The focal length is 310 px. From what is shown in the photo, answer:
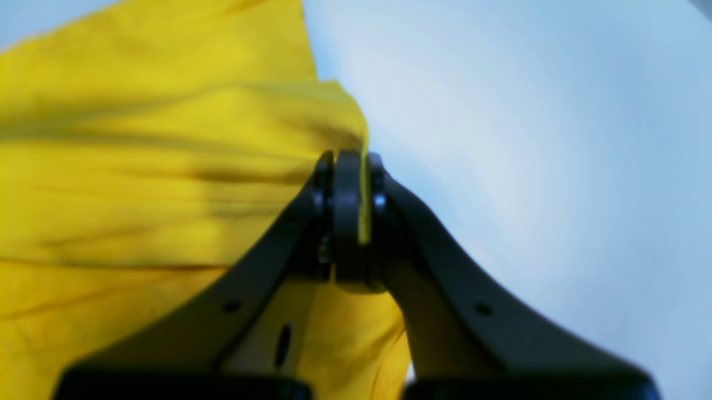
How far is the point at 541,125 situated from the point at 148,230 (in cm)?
21.8

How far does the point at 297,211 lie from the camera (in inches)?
3.50

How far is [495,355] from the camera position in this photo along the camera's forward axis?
4.6cm

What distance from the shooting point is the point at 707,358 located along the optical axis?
0.180 metres

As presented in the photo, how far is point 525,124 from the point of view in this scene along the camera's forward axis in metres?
0.181

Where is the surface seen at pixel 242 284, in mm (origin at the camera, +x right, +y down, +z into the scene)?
(-24, 18, 63)

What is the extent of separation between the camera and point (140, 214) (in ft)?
0.458

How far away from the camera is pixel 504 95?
18.1 cm

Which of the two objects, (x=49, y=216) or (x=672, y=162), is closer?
(x=49, y=216)

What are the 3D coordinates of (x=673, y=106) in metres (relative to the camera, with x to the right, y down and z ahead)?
(0.201, -0.059, 0.190)

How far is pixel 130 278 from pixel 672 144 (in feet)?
1.027

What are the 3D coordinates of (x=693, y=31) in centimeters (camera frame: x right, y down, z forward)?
(22.1, -11.1, 19.4)

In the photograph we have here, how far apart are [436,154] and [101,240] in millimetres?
172

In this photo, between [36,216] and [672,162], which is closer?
[36,216]

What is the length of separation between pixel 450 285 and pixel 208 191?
0.122 m

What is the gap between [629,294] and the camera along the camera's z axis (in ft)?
0.587

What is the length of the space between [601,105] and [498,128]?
2.73 inches

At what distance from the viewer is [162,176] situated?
5.57 inches

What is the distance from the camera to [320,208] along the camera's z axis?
0.092 meters

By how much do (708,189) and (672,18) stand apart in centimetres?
11.4
